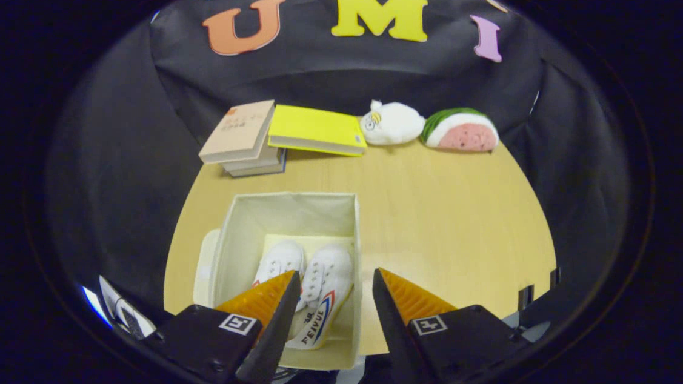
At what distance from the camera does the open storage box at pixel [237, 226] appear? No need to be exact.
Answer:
The depth of the open storage box at pixel [237, 226] is 10 inches.
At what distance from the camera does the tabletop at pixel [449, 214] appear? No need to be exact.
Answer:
The depth of the tabletop at pixel [449, 214] is 16 inches.
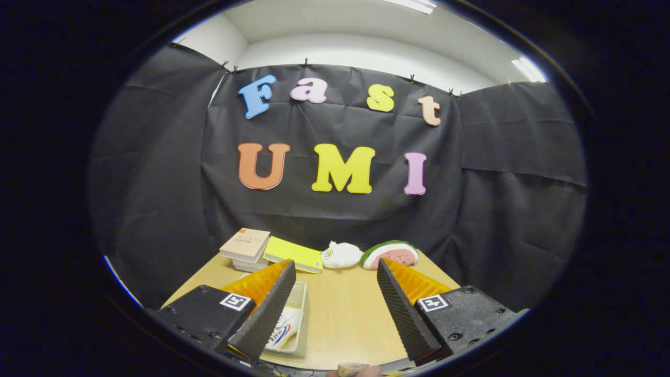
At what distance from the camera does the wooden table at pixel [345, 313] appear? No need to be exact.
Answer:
The depth of the wooden table at pixel [345, 313] is 16 inches.
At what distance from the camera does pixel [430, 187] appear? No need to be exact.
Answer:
The depth of pixel [430, 187] is 41 inches.
